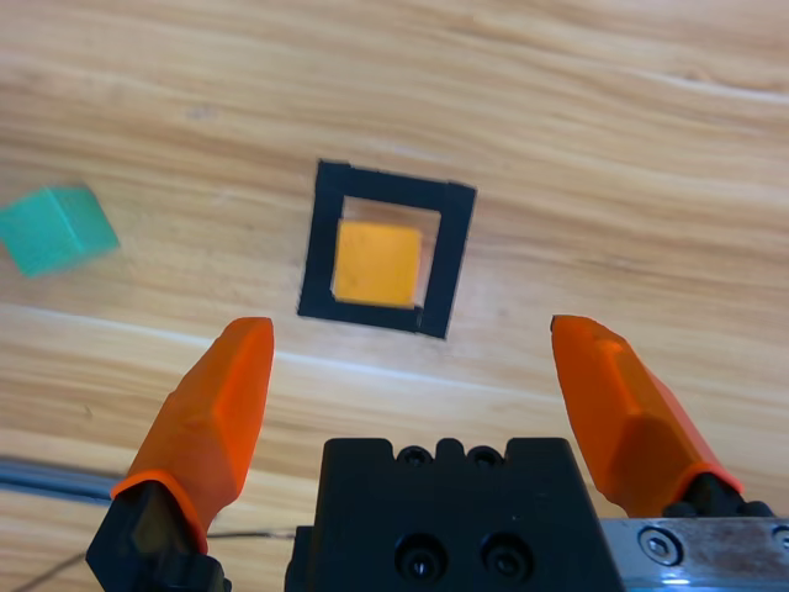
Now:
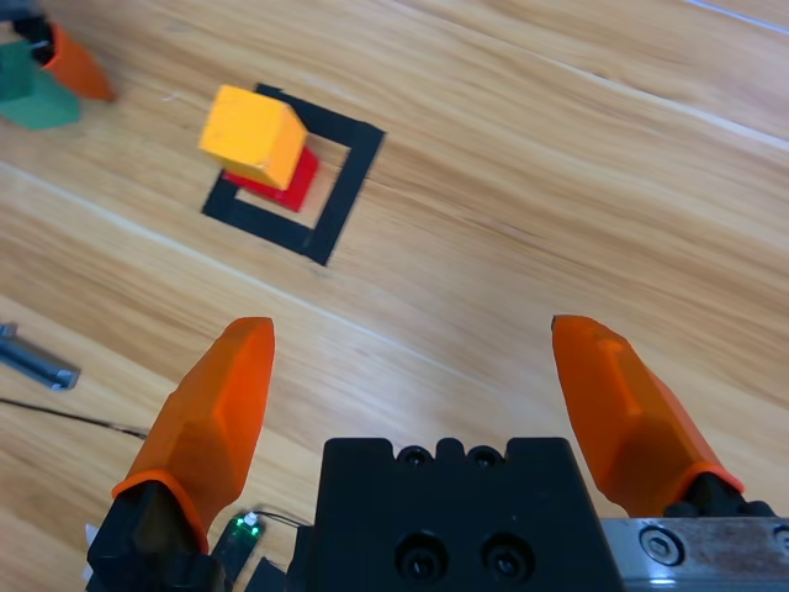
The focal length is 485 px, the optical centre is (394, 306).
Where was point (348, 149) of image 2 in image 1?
[438, 215]
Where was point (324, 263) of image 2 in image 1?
[443, 336]
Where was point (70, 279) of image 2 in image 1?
hidden
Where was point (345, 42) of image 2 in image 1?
[407, 93]
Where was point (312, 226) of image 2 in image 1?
[421, 303]
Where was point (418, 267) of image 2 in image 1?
[537, 318]
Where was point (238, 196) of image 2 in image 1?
[334, 291]
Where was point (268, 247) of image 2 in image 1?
[380, 334]
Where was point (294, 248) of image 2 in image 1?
[407, 329]
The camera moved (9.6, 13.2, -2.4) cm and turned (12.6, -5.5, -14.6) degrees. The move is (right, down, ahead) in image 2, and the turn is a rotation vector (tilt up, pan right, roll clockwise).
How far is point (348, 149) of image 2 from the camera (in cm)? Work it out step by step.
Same point in image 1: (438, 215)
Lens distortion: small
Corrected for the turn = (438, 215) rotated by (-12.6, 5.5, 14.6) degrees = (492, 341)
Shift in y = 341 - 149 = 192 px
Pixels from centre = 341 - 306 = 35 px
Depth = (focal length × move down - pixels from centre × move ahead) / shift = (485 × 13.2 - 35 × (-2.4)) / 192 = (6402 - (-84)) / 192 = 6486 / 192 = 33.8 cm
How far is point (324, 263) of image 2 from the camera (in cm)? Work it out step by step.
Same point in image 1: (443, 336)
Lens distortion: small
Corrected for the turn = (443, 336) rotated by (-12.6, 5.5, 14.6) degrees = (470, 465)
Shift in y = 465 - 263 = 202 px
Pixels from centre = 465 - 306 = 159 px
Depth = (focal length × move down - pixels from centre × move ahead) / shift = (485 × 13.2 - 159 × (-2.4)) / 202 = (6402 - (-381.6)) / 202 = 6783.6 / 202 = 33.6 cm
